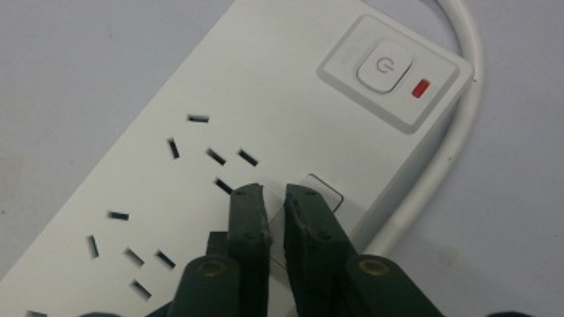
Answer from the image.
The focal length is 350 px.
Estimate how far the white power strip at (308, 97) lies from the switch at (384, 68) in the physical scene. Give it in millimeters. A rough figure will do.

Roughly 26 mm in a straight line.

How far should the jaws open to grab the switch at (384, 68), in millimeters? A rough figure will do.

It's about 17 mm across.

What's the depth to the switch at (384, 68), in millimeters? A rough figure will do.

116 mm.

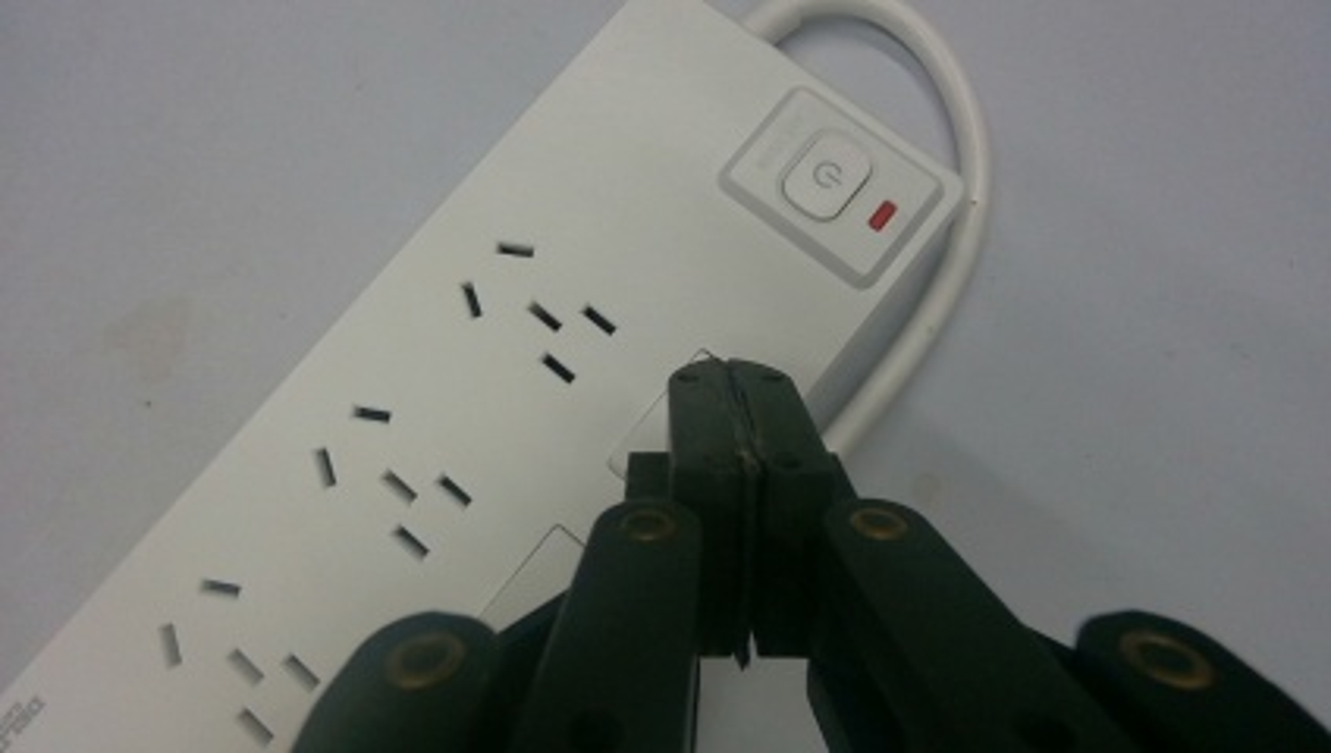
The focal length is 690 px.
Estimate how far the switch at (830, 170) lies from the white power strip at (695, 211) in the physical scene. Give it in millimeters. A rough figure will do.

Roughly 28 mm in a straight line.

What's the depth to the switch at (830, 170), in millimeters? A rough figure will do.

138 mm.

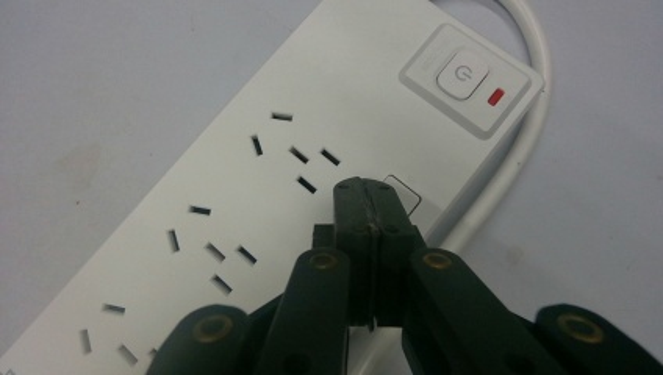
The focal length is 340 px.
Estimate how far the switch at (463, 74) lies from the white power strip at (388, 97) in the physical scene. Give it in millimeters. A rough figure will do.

Roughly 27 mm in a straight line.

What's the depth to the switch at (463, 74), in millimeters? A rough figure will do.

118 mm.

